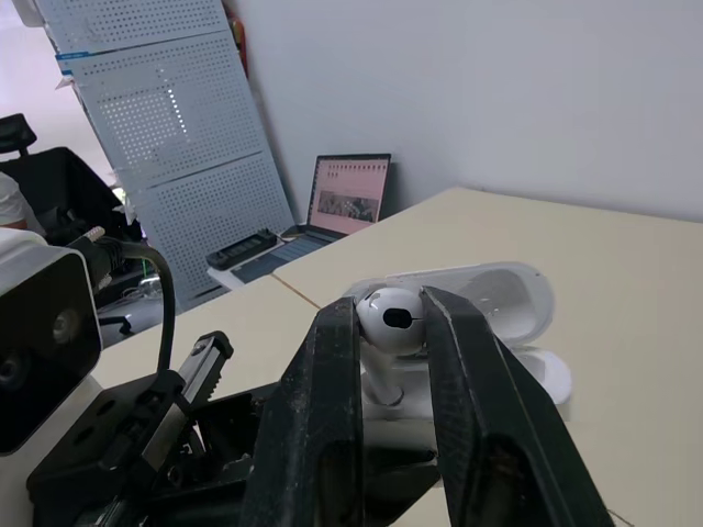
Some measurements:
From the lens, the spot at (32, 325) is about 10.2 centimetres away.
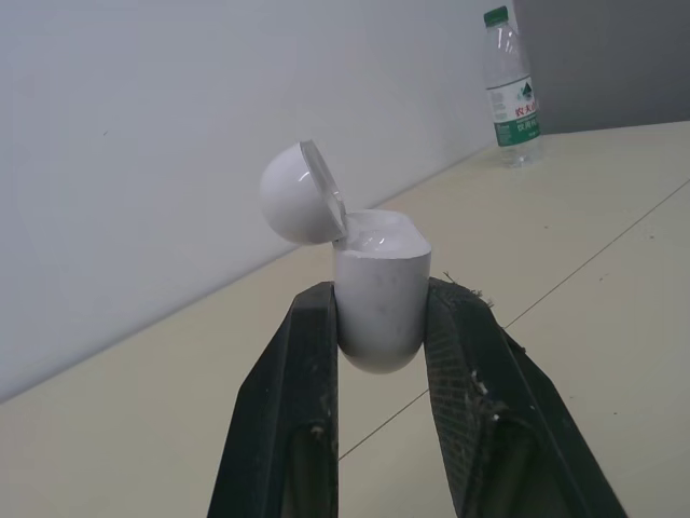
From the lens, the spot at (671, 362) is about 24.9 centimetres away.
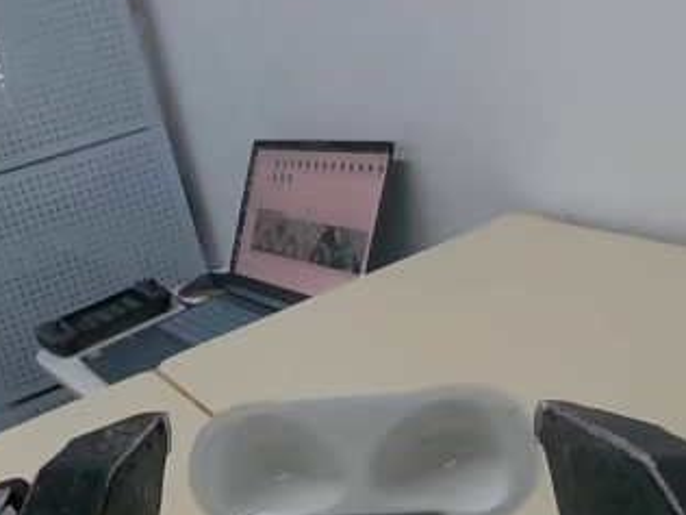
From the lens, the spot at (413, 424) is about 12.6 centimetres away.
